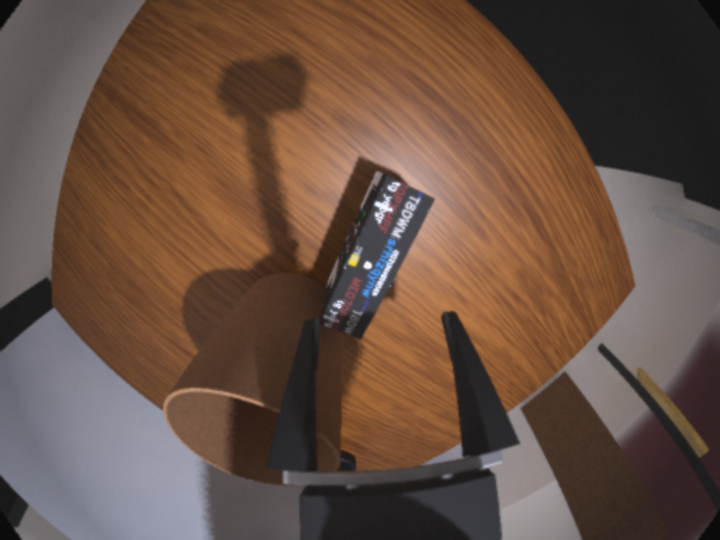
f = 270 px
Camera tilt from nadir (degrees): 23
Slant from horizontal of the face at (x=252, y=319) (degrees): 88
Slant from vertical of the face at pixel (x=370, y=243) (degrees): 90
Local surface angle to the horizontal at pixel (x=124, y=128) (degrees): 0
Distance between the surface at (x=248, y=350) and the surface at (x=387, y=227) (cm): 11
